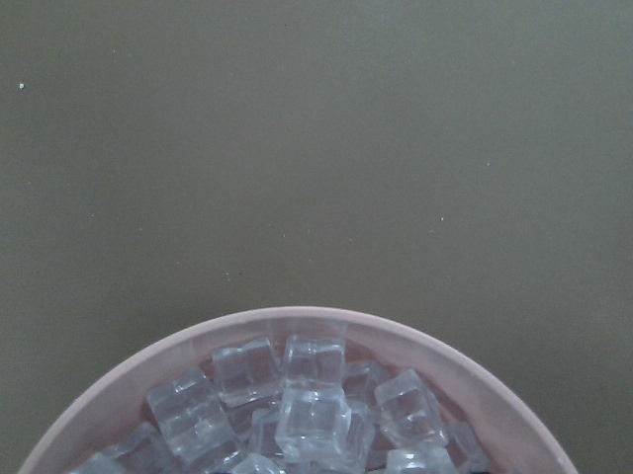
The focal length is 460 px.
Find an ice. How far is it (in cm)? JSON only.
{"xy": [409, 409], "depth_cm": 18.3}
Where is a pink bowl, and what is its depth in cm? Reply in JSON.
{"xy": [517, 441], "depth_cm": 17.7}
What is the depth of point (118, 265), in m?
0.250
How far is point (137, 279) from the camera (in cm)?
24.9
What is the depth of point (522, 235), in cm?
25.1
